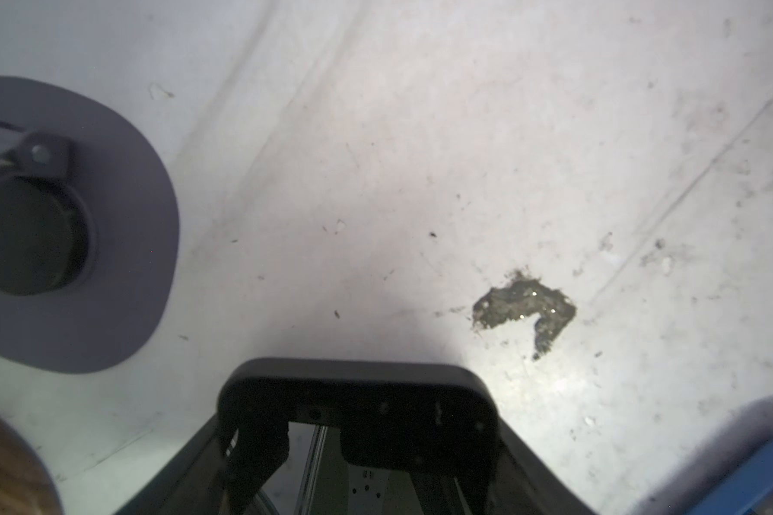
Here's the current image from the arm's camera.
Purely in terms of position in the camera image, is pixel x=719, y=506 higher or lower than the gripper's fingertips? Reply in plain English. In the camera image, pixel x=719, y=506 appears lower than the gripper's fingertips.
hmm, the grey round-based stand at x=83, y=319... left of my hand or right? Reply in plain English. Left, judging by the image.
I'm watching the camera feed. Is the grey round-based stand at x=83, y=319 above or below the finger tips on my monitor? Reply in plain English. The grey round-based stand at x=83, y=319 appears above the finger tips in the shot.
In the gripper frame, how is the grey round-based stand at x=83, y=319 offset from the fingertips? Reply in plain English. You'd move 0.086 m to the left, 0.028 m up and 0.014 m forward.
